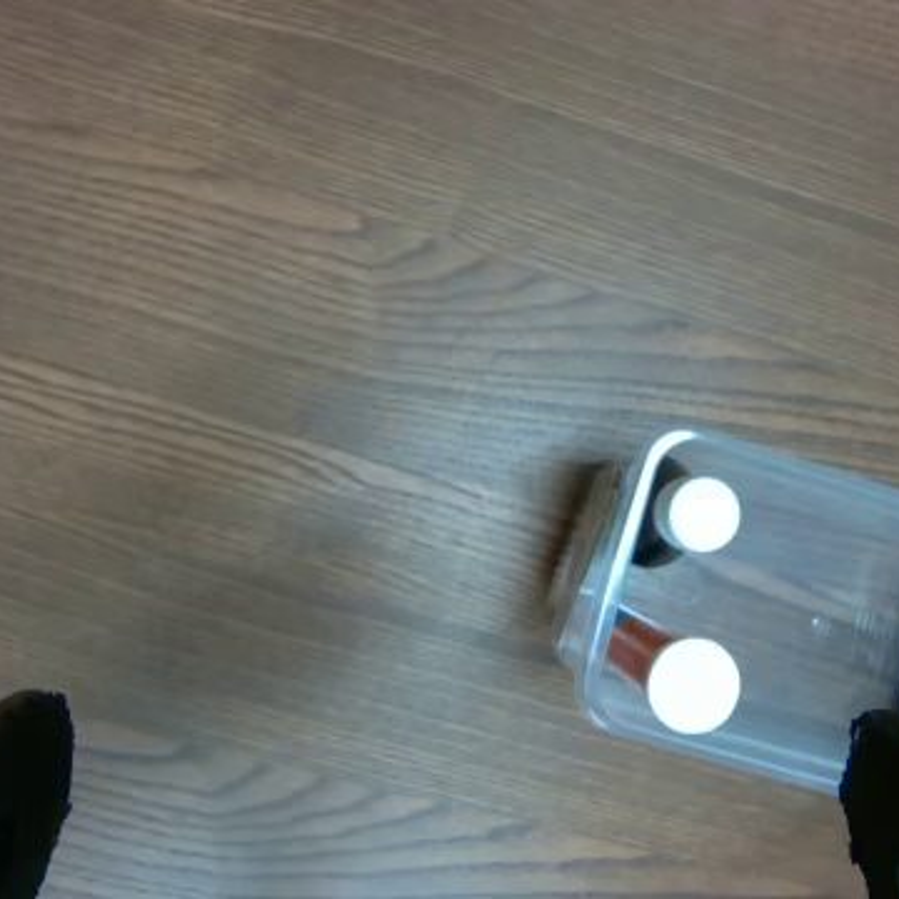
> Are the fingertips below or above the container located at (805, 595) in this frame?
Below.
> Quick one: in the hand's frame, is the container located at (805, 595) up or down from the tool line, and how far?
7.7 in down.
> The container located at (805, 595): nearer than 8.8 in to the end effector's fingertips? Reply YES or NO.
NO.
